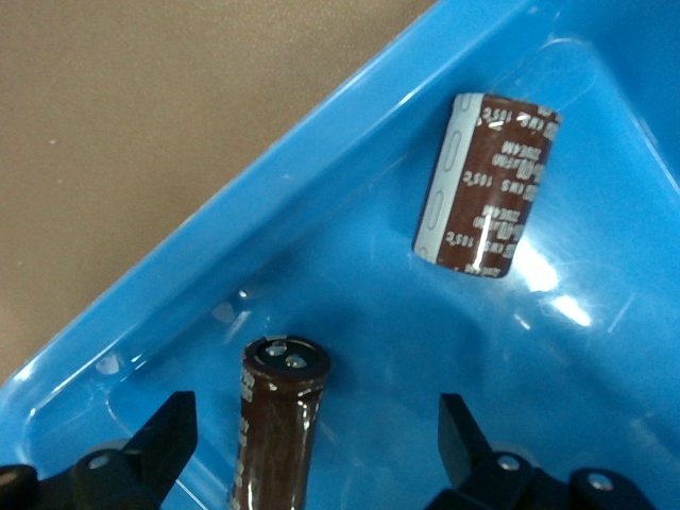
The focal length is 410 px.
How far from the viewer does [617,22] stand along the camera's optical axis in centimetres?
11.0

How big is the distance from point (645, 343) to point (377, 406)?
96 millimetres

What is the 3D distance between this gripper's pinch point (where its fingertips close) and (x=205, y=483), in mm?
55

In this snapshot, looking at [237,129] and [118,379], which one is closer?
[237,129]

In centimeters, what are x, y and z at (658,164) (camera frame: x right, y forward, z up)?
(9.8, 12.7, 3.0)

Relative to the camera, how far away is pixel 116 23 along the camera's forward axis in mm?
130

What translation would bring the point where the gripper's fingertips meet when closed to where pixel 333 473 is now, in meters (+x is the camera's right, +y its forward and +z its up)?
(0.006, -0.001, -0.023)

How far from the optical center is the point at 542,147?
0.341 feet

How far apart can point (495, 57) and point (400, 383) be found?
0.360 ft

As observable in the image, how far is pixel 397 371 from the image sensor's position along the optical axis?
0.150 metres

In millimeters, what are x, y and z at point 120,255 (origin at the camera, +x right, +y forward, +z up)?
(-81, 149, 1)

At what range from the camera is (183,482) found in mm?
168

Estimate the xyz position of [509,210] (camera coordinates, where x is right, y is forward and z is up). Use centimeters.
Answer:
(4.3, 10.6, 1.3)

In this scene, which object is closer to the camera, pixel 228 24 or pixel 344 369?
pixel 228 24

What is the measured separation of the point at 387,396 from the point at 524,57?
0.121m

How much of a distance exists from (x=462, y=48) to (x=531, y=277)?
0.257 ft

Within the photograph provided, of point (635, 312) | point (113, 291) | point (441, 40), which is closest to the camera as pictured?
point (441, 40)

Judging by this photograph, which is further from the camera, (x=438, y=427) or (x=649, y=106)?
(x=438, y=427)

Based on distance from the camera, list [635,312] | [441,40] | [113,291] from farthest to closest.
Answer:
[635,312] → [113,291] → [441,40]

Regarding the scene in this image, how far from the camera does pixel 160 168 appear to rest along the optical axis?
14.1 cm

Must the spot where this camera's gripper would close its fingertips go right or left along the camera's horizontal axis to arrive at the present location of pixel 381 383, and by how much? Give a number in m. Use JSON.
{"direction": "right", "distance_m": 0.025}

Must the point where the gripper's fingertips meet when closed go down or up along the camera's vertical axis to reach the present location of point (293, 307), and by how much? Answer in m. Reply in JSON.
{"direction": "up", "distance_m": 0.045}

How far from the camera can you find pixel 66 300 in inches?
6.12

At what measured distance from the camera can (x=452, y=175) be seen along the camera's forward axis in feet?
0.355

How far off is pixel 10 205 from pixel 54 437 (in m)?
0.084

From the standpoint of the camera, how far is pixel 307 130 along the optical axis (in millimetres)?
103

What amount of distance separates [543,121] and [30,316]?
18.9 centimetres
